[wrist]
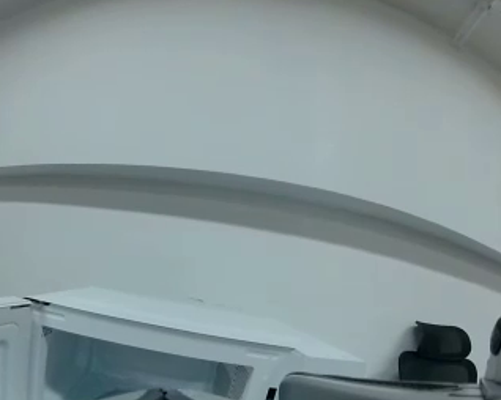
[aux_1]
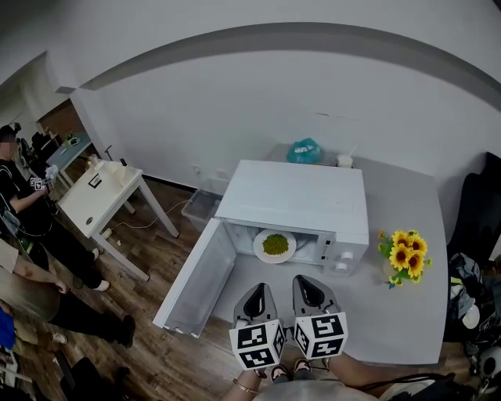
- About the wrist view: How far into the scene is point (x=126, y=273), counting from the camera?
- 0.916 meters
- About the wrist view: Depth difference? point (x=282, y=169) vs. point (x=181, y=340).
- 0.771 meters
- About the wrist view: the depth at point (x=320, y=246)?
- 1.080 meters
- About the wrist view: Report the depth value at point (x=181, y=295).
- 0.922 meters
